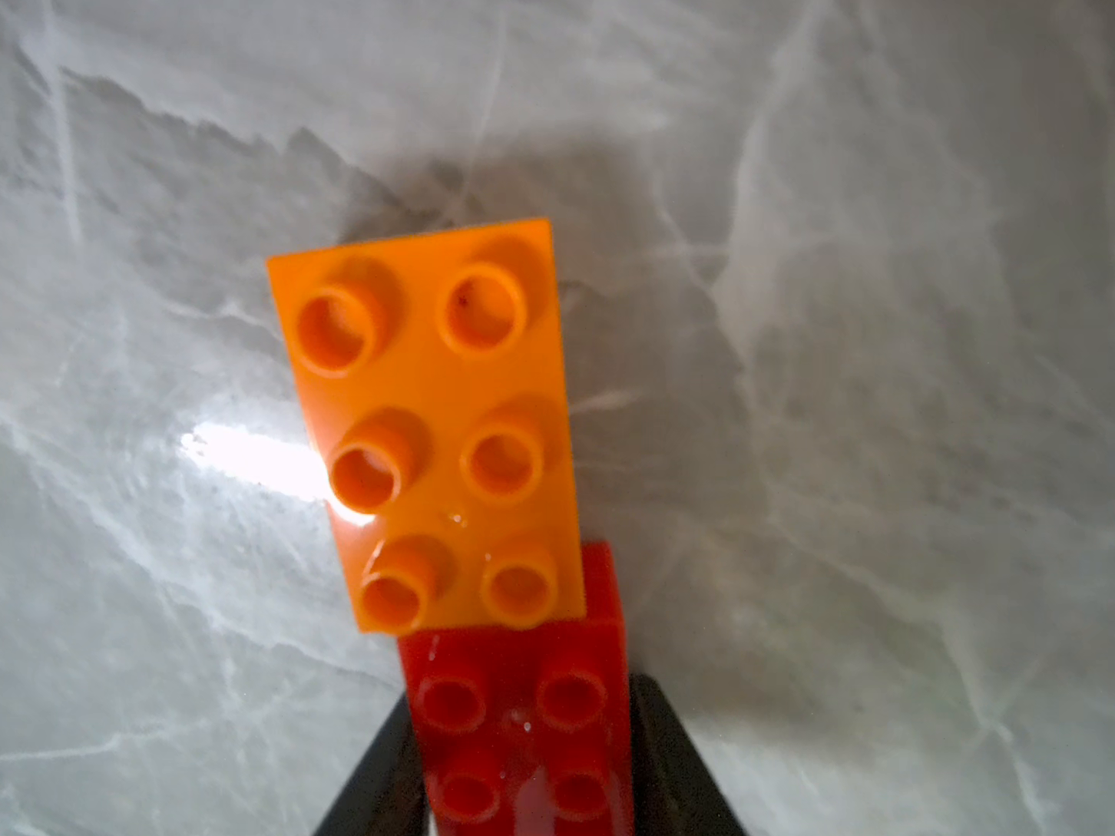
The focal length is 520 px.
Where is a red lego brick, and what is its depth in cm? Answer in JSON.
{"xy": [521, 700], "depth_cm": 7.6}
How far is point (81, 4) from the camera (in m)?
0.07
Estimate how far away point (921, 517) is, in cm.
8.3
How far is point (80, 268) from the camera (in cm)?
7.8
